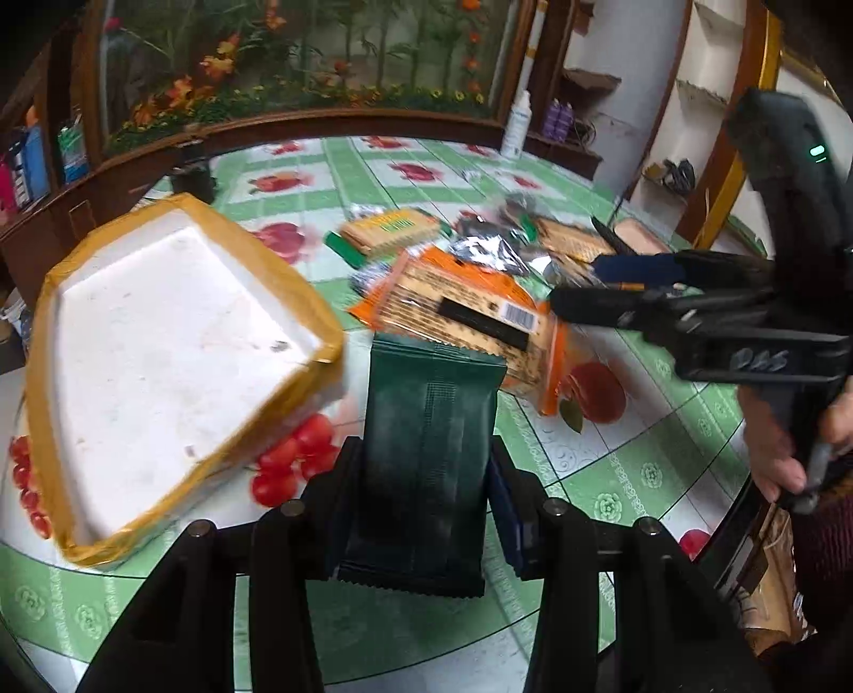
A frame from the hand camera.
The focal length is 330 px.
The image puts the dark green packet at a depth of 4 inches.
